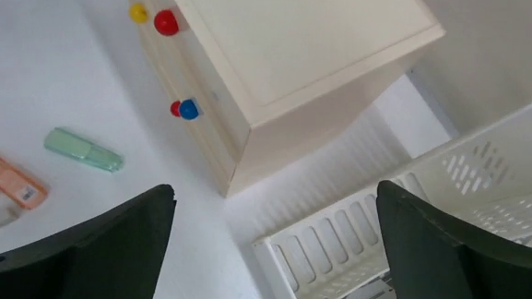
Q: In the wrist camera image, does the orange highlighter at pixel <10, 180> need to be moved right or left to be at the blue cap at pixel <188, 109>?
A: right
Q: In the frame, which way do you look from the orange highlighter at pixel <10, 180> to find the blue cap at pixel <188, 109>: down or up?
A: up
